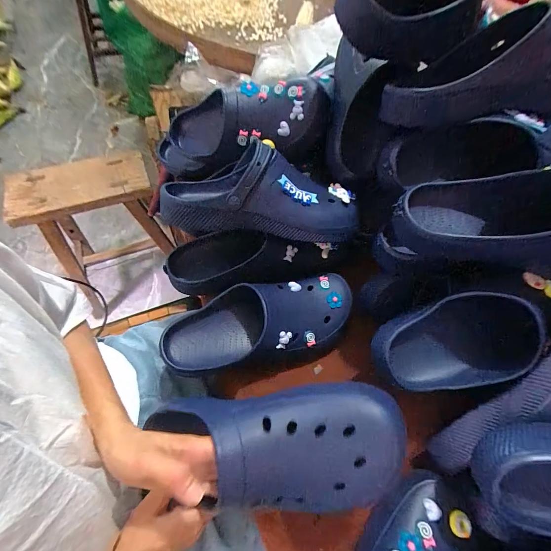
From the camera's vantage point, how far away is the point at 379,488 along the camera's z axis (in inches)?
10.57

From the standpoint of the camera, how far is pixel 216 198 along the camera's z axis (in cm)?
39.9

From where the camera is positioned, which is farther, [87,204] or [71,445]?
[87,204]

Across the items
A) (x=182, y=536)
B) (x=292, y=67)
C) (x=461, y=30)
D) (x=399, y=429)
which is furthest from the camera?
(x=292, y=67)

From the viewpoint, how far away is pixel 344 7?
15.16 inches

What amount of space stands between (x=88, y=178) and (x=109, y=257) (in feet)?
1.248

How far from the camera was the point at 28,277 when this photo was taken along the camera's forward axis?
0.941 feet

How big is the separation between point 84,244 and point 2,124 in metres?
1.403

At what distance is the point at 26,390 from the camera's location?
24.5 cm

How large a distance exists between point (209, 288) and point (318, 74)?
0.409 m

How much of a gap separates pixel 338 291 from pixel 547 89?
384 mm

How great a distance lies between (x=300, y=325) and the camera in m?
0.449

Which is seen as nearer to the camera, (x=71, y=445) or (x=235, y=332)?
(x=71, y=445)

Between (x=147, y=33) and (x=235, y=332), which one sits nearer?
(x=235, y=332)

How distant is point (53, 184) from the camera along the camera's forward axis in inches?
32.38

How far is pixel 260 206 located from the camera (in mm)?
410

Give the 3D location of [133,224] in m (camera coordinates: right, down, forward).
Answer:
(-0.712, -0.256, 1.492)

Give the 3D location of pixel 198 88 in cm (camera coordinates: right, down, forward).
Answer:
(-19.3, -46.6, 74.4)

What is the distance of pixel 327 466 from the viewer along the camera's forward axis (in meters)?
0.273

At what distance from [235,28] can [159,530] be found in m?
1.264

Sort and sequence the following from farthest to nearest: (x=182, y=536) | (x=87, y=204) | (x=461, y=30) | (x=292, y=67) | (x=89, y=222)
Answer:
(x=89, y=222), (x=87, y=204), (x=292, y=67), (x=461, y=30), (x=182, y=536)

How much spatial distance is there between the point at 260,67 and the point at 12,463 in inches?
28.55

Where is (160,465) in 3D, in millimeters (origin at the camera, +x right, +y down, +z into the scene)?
(-94, 156, 244)
